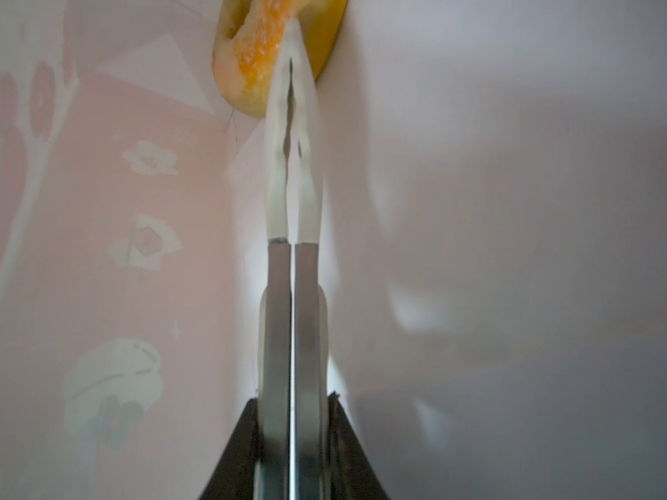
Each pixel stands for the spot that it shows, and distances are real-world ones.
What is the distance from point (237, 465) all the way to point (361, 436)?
7.6 cm

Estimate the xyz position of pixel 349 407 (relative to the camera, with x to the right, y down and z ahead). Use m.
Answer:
(0.006, 0.068, 0.131)

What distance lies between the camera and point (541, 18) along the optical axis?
74mm

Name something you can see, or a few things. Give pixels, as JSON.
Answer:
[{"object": "orange-yellow sugared ring doughnut", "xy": [246, 73]}]

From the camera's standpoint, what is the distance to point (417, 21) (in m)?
0.093

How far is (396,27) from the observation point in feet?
0.323

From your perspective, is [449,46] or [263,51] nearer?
[449,46]

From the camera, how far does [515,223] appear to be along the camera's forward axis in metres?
0.078

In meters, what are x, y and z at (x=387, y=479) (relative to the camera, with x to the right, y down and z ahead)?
(0.020, 0.086, 0.115)

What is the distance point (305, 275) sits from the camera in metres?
0.084

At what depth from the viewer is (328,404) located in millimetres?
87

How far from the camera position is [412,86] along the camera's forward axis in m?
0.094

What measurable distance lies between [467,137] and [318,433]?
0.085 meters

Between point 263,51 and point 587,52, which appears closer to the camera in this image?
point 587,52

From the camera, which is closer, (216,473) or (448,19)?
(216,473)

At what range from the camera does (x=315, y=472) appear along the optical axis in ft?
0.235
